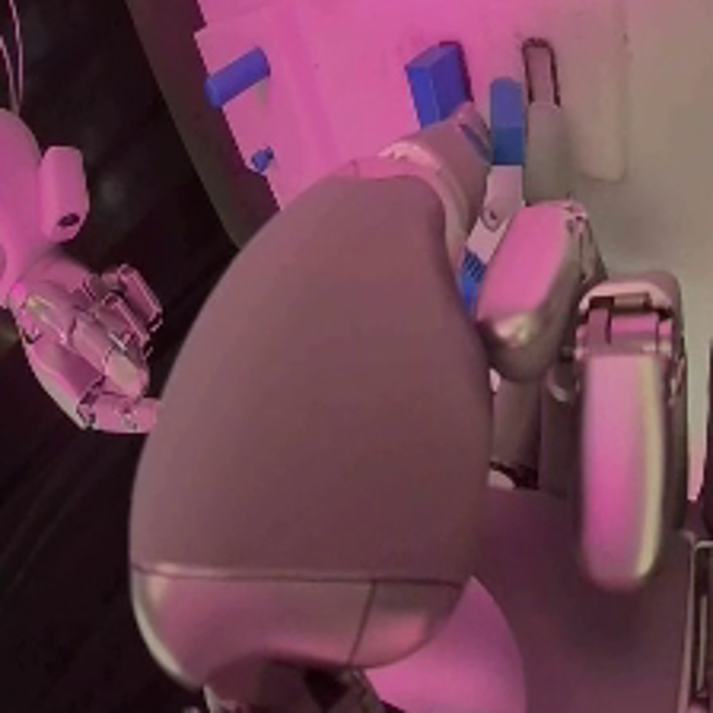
[INFO] depth difference (the spot at column 214, row 249 farther than the spot at column 510, row 39) (centimetres): 114.4
[INFO] viewer distance to the spot at column 170, row 39 (centimetres): 42.1
[INFO] the spot at column 151, row 262 observed depth (centimetres): 115.8
[INFO] the spot at column 564, row 23 depth (centimetres): 9.6
